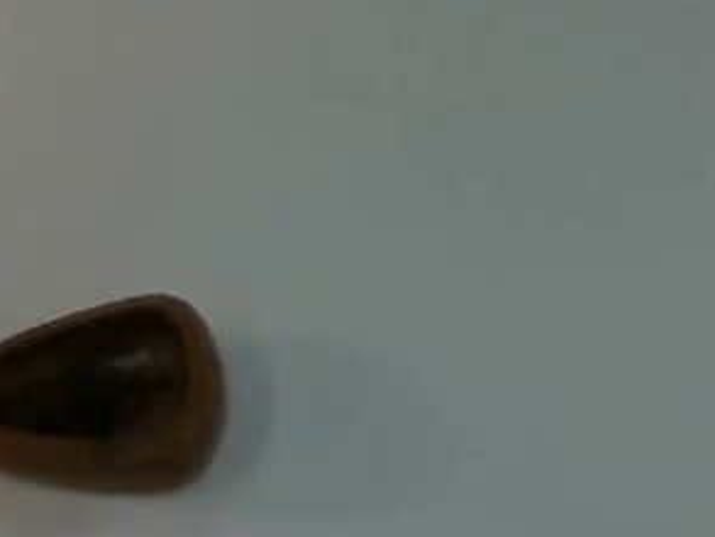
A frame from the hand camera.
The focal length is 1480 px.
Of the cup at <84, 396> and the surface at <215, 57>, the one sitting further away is the surface at <215, 57>.
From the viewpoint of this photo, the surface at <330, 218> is 58.4cm away.
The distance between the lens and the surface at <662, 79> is 62.8cm.
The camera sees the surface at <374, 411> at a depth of 51.4cm.
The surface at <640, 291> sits 54.4cm from the camera.
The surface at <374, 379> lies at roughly 52.5cm from the camera.
